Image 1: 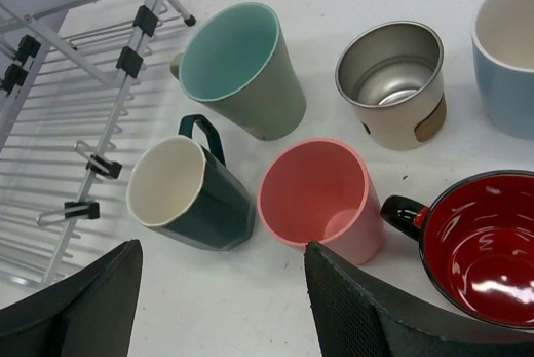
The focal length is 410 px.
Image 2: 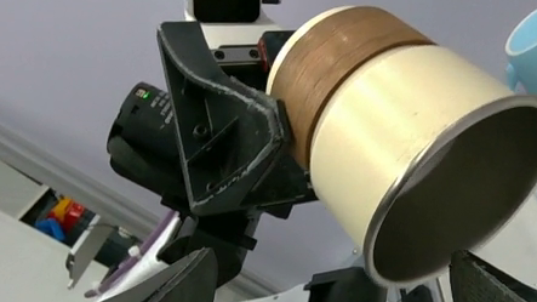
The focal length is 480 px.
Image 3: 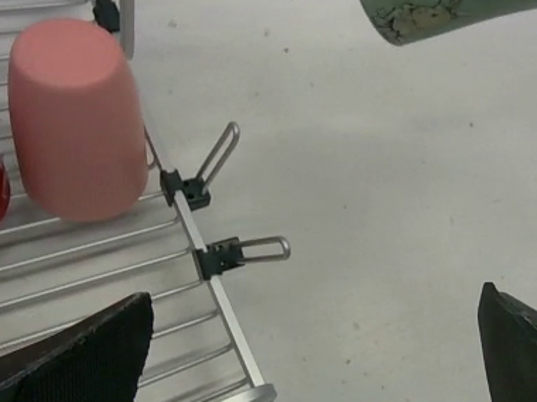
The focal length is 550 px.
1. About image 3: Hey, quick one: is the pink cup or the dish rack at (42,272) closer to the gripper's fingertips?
pink cup
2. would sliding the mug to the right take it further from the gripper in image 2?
yes
